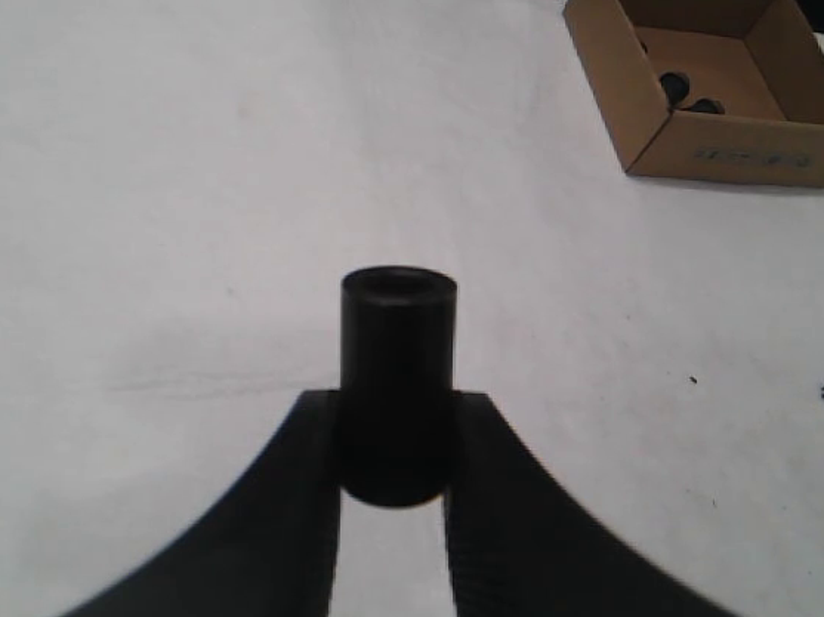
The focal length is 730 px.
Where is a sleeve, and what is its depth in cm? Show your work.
Pixel: (398, 355)
Endpoints: (340, 387), (451, 387)
Size in pixels = 451 − 340 = 111 px
Actual size ≈ 1.7 cm
Distance from the camera = focal length × actual size / size in pixels = 730 × 1.7 / 111 = 11.2 cm
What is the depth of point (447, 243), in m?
0.360
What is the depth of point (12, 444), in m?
0.259
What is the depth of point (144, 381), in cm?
28.3
